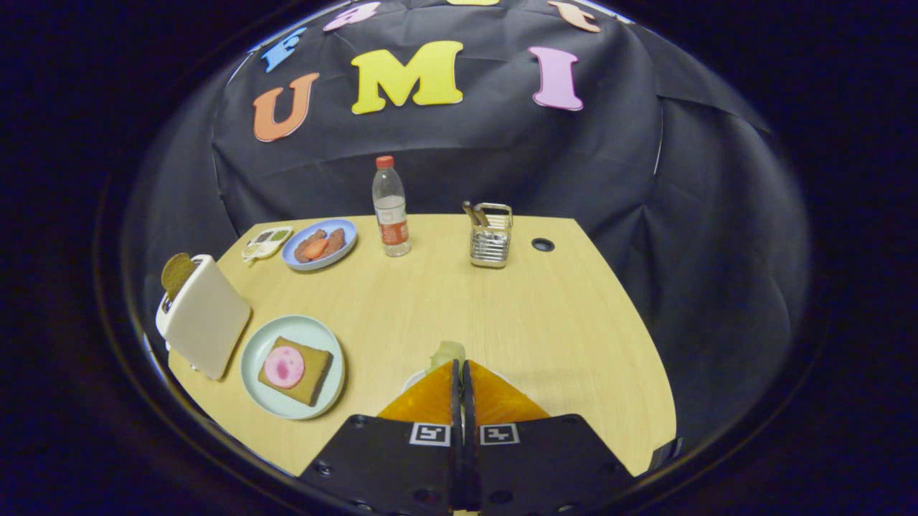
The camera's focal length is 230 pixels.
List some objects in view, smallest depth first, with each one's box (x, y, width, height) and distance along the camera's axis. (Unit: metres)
- plastic bottle: [372, 156, 38, 101]; 0.394 m
- metal wire basket: [470, 203, 42, 65]; 0.453 m
- brown meat piece: [316, 228, 29, 31]; 0.507 m
- blue plate: [281, 219, 76, 52]; 0.538 m

